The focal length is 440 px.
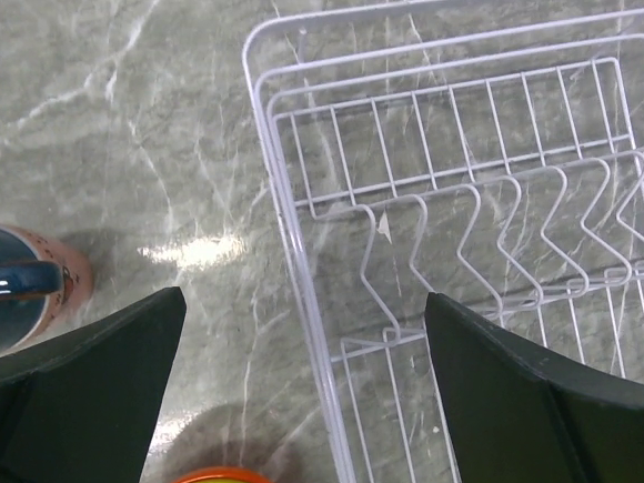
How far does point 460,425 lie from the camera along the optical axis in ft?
0.370

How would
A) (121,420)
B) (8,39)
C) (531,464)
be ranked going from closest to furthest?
1. (531,464)
2. (121,420)
3. (8,39)

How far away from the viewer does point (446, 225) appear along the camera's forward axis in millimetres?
339

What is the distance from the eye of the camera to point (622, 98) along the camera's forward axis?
363 millimetres

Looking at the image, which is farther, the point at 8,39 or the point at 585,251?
the point at 585,251

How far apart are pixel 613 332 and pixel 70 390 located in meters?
0.399

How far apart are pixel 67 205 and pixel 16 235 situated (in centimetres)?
9.4

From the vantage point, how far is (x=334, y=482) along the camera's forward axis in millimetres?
320

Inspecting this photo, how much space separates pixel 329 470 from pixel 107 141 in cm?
28.9

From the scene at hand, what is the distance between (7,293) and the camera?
0.551ft

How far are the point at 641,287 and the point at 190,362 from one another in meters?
0.368

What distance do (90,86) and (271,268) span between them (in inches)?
7.20

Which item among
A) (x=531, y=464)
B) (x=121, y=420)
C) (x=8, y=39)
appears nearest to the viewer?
(x=531, y=464)

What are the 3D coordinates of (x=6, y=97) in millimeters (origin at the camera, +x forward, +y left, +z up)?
(301, 220, 101)

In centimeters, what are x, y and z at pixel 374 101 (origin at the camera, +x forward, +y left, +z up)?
(33.5, -4.1, 10.7)

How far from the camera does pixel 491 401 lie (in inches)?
3.64

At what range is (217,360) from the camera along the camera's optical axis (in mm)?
312

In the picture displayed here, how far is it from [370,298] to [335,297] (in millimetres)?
26

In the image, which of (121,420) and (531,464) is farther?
(121,420)

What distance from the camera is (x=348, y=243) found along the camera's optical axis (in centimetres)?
32.8

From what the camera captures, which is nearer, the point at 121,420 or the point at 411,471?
the point at 121,420

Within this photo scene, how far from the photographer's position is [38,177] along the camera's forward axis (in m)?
0.301

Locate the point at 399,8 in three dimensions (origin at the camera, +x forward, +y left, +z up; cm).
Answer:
(34.1, -6.0, 18.2)
